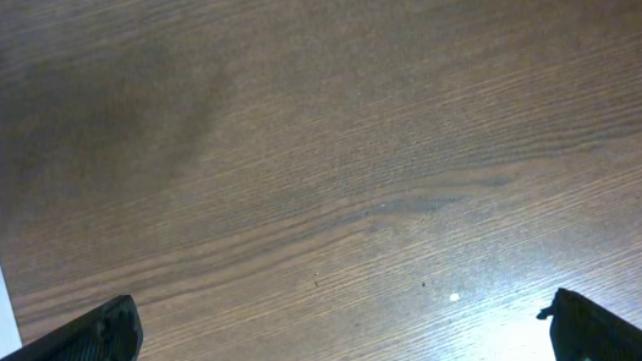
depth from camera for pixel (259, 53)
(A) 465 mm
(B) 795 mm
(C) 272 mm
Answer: C
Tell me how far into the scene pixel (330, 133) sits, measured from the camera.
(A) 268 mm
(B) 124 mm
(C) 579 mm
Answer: A
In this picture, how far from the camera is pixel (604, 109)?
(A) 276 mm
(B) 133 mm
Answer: A
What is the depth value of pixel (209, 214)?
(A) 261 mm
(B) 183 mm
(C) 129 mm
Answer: A
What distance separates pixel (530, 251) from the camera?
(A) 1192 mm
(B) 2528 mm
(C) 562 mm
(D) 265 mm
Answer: D
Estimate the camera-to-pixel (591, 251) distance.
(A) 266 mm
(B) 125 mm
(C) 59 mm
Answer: A
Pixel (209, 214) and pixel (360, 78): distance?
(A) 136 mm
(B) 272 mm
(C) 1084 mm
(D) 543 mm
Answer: A
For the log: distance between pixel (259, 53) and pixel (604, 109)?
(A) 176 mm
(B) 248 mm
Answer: B
